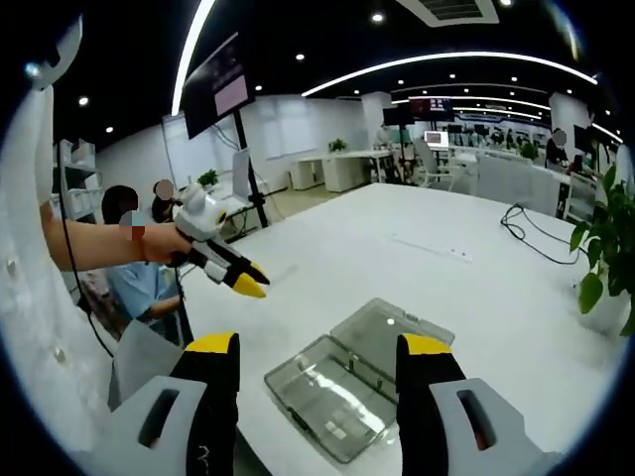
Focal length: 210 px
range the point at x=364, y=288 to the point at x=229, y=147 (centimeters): 502
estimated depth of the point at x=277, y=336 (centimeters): 35
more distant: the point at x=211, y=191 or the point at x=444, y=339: point at x=211, y=191
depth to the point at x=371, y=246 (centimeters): 58
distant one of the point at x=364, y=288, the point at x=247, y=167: point at x=247, y=167
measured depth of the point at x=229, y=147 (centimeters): 429
